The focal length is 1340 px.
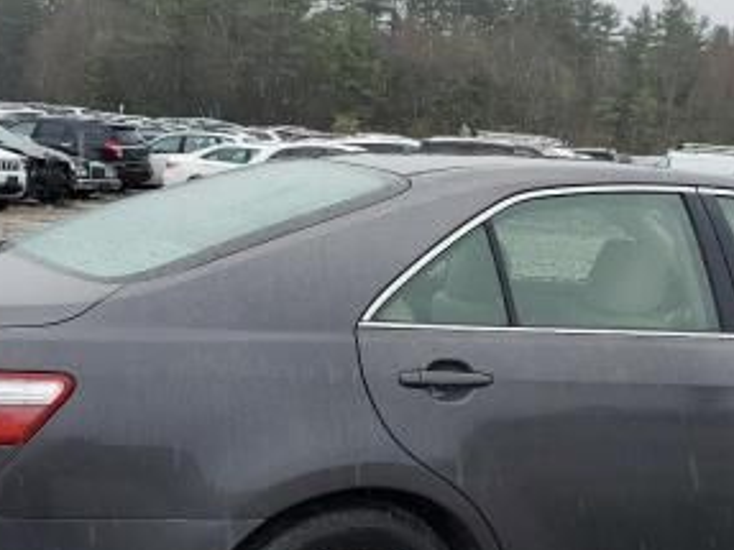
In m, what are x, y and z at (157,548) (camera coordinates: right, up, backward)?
(-0.47, -0.62, -3.03)

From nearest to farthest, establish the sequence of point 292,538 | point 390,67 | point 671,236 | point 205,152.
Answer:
point 292,538
point 671,236
point 205,152
point 390,67

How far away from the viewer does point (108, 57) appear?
8013 cm

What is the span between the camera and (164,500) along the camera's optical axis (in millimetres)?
3037

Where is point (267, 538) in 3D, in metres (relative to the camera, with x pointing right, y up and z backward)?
(-0.23, -0.62, -3.15)

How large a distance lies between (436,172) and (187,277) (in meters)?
0.85

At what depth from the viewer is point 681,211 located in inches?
154

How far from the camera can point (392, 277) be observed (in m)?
3.41

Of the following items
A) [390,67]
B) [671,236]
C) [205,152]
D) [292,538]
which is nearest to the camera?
[292,538]

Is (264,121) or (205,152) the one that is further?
(264,121)

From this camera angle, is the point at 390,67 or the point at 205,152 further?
the point at 390,67

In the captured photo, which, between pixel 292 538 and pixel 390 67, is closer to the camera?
pixel 292 538

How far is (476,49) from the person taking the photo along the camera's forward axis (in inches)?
3054

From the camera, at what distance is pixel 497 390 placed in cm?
337

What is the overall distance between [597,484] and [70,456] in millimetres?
1355

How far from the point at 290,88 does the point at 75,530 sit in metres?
78.5

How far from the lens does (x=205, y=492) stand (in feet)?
10.0

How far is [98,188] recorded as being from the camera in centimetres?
2793

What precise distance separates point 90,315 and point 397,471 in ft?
2.63

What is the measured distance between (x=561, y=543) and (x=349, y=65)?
7547 centimetres

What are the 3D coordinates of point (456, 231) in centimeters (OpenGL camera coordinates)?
(24, 11, -355)

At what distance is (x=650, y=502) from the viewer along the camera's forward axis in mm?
3548

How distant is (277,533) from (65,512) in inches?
19.2
